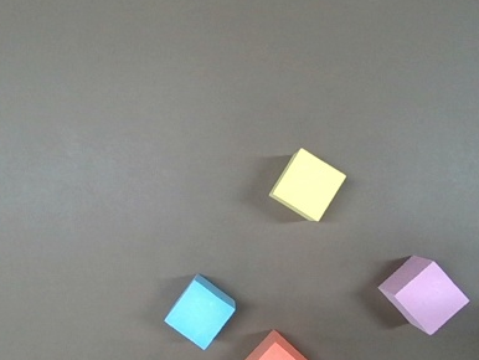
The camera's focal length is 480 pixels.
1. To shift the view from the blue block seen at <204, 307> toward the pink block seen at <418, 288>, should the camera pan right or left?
right
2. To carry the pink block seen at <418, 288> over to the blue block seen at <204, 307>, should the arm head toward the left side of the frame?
yes
